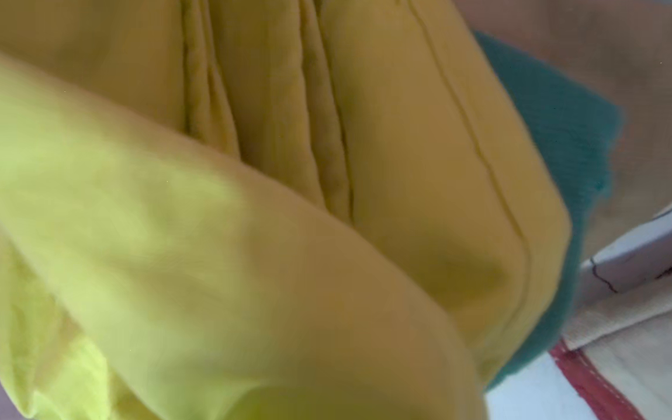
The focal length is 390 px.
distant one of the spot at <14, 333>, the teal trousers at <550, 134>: spot at <14, 333>
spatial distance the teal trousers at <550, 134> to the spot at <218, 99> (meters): 0.092
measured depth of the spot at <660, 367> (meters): 0.132
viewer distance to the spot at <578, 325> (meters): 0.141
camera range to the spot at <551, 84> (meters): 0.120
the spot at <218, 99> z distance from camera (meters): 0.110
